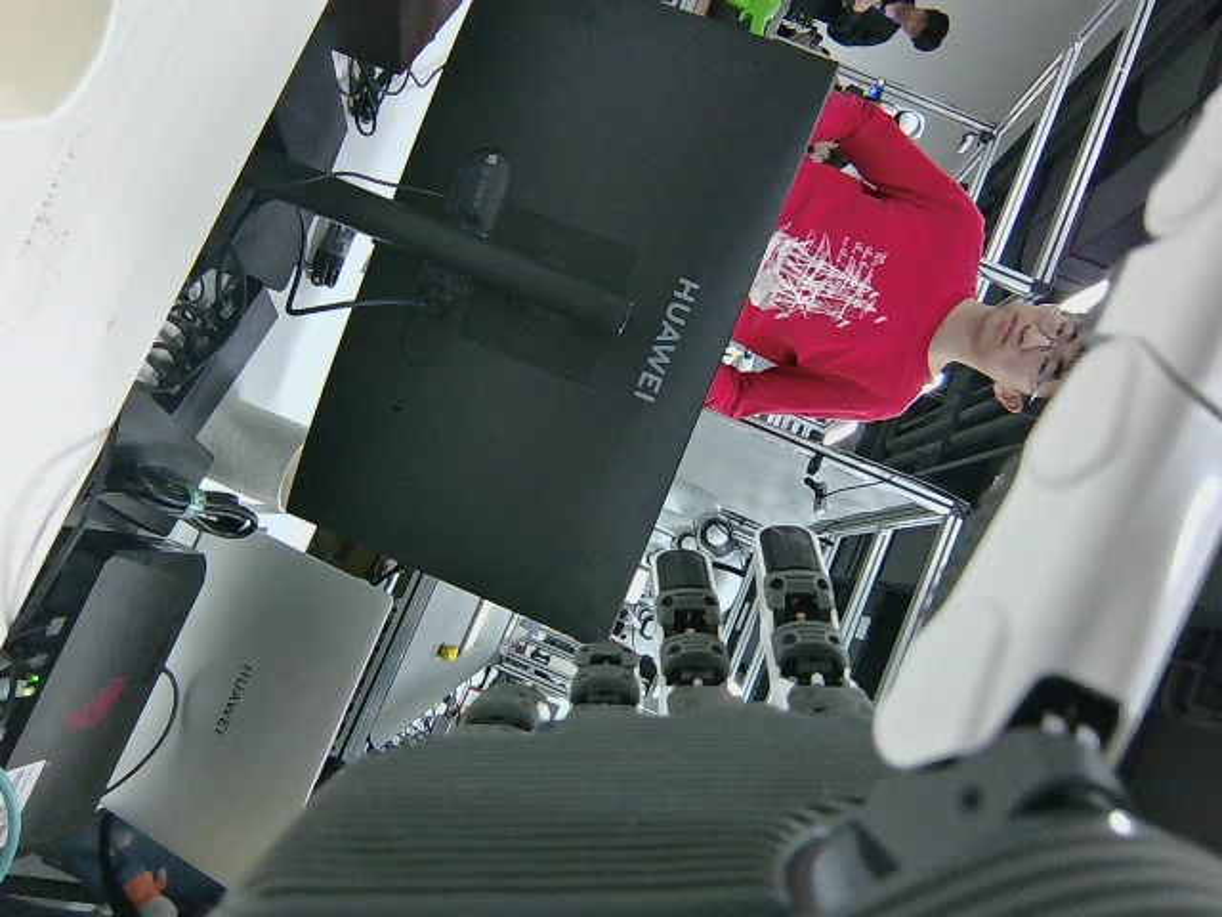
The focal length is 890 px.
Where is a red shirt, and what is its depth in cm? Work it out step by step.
Pixel: (867, 266)
Edges: (812, 416), (919, 150)
Span in the image = sqrt((919 - 812)^2 + (416 - 150)^2) = 287 px
Real span: about 49.5 cm
Distance from the camera = focal length * real span / span in the image = 890 * 49.5 / 287 = 153.5 cm
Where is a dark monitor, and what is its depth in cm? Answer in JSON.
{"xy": [499, 438], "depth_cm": 75.7}
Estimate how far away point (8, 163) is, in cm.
39.9
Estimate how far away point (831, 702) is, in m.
0.195
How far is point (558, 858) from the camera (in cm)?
9.1
